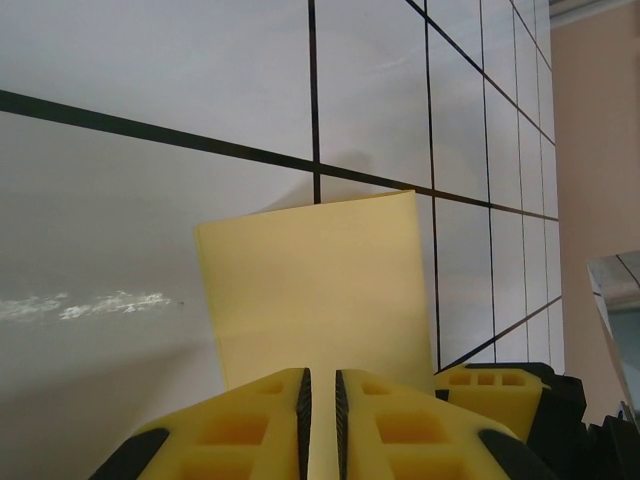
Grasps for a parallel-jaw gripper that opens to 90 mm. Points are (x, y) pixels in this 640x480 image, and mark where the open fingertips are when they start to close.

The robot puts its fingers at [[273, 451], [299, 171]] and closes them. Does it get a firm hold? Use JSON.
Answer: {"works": false, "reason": "slips"}

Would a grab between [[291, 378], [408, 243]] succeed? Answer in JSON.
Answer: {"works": false, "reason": "slips"}

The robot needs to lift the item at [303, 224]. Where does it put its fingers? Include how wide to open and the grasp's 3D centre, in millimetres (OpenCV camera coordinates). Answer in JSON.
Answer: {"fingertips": [[343, 181], [377, 404]], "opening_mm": 89, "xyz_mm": [17, 21, 152]}

